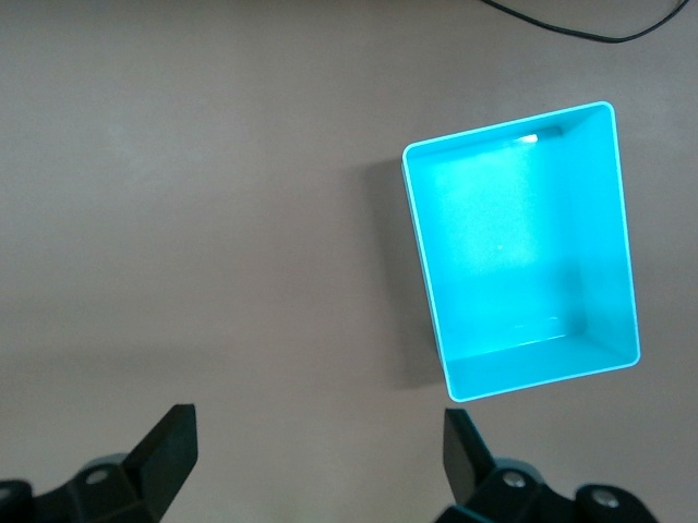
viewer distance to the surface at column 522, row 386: 51.7 cm
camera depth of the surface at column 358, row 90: 56.6 cm
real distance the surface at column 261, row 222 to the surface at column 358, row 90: 22.3 cm
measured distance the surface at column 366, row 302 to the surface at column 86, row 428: 47.2 cm
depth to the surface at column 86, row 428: 63.9 cm
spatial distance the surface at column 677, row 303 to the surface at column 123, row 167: 81.3 cm
